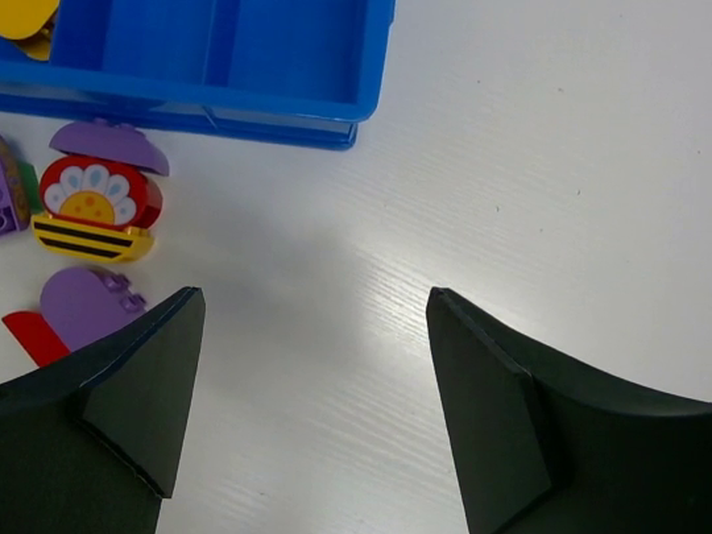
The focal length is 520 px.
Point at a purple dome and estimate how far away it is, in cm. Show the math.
Pixel: (110, 148)
Endpoints: (109, 159), (116, 126)
Size in the image = √((116 - 109)² + (159 - 126)²) = 34 px
Real size ≈ 2.0 cm
Depth = focal length · real size / size in the image = 520 · 2.0 / 34 = 30.6 cm
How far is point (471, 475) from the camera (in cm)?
11.0
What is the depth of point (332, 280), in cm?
32.6
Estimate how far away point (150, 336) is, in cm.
10.5
